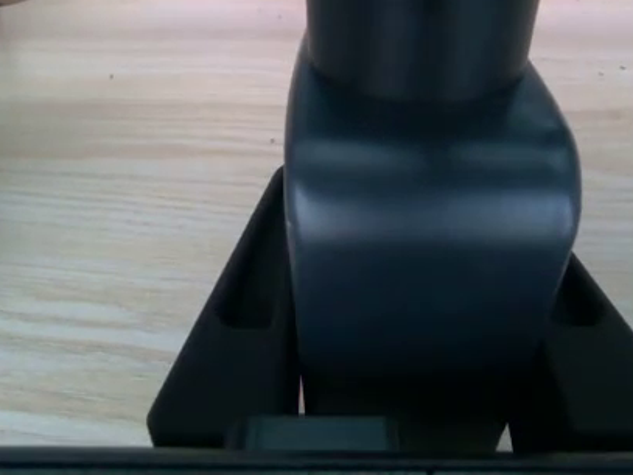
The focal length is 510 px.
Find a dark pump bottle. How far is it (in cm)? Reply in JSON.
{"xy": [431, 156], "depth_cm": 6.1}
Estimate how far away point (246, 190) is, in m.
0.221
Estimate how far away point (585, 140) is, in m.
0.236
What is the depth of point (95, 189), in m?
0.228
